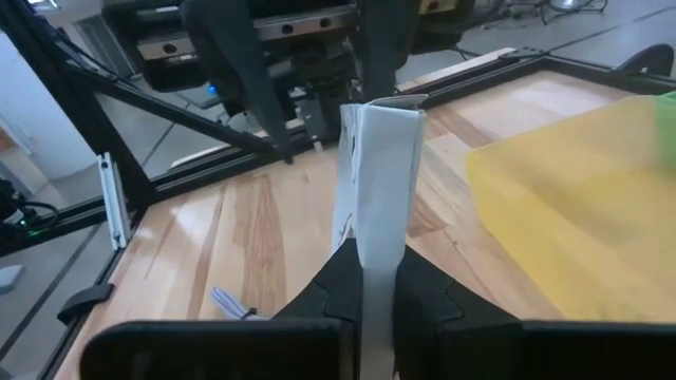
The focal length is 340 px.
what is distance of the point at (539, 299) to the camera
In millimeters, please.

253mm

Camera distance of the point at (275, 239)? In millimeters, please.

406mm

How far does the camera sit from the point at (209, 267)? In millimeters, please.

395mm

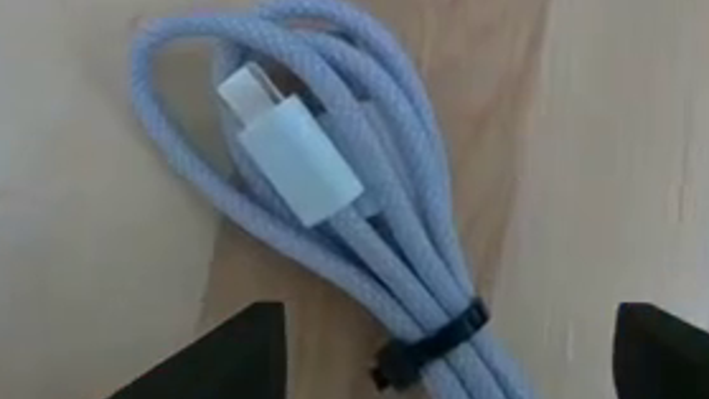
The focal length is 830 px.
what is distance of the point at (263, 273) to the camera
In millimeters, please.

124mm

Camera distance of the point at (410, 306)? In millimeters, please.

116mm

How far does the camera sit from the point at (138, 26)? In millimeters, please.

121mm

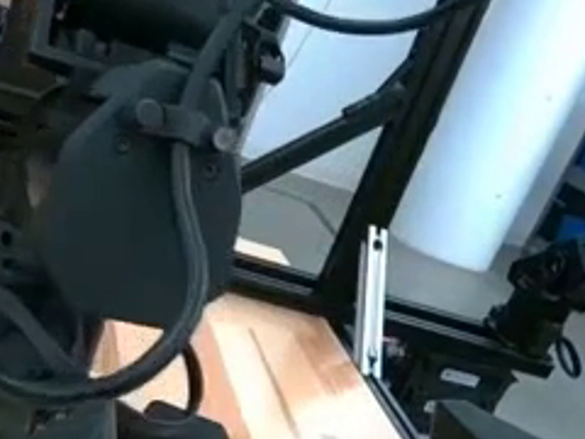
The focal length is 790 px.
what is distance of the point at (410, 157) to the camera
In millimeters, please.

796mm

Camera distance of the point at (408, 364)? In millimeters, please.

857mm

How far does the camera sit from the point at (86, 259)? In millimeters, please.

224mm

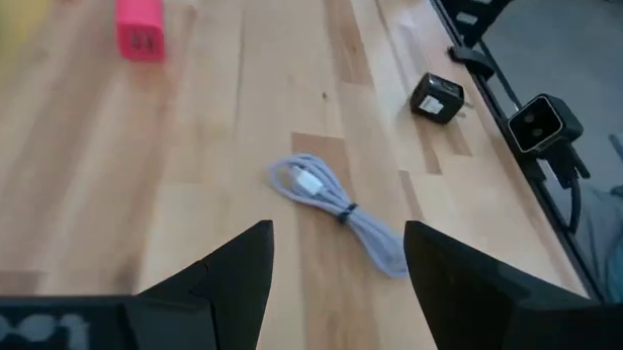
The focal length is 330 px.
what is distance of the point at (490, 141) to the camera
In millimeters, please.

334mm

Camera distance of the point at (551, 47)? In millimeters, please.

2840mm

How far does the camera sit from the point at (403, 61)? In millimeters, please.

374mm

